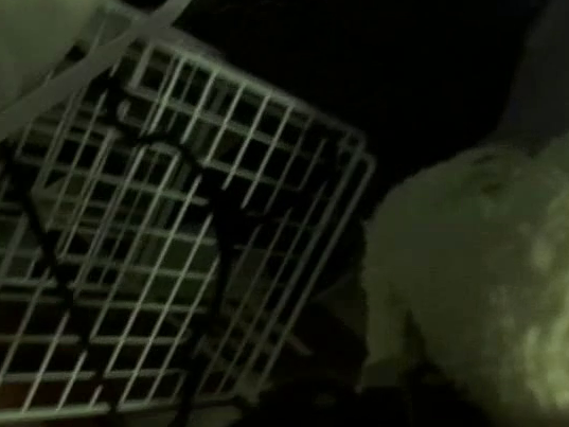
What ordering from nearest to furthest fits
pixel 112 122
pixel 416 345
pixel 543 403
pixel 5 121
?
pixel 543 403
pixel 416 345
pixel 5 121
pixel 112 122

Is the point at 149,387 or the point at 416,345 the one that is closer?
the point at 416,345

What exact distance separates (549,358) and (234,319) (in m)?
0.53

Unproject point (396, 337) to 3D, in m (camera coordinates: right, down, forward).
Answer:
(0.021, 0.023, 0.143)

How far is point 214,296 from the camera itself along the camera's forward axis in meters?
0.59

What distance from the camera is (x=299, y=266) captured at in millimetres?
644

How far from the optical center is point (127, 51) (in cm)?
43.5

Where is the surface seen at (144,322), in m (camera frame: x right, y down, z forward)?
(-0.099, 0.079, 0.560)

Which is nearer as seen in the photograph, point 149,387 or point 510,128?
point 149,387

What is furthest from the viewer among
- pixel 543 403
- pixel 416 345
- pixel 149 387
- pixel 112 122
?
pixel 149 387

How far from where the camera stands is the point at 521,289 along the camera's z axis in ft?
0.38

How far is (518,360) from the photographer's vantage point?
0.12 meters

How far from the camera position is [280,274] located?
2.098 feet

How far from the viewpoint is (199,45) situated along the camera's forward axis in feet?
1.53

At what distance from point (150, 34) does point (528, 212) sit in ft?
1.13

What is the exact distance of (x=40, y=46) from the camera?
38.5 centimetres

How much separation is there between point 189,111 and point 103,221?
0.280 ft

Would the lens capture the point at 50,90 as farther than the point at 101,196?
No

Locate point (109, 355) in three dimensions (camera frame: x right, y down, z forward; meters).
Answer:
(-0.123, 0.101, 0.551)

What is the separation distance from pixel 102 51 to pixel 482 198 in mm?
309

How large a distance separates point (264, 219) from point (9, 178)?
21.6cm

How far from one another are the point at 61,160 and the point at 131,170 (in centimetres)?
4.7

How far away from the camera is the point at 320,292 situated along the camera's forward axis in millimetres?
689
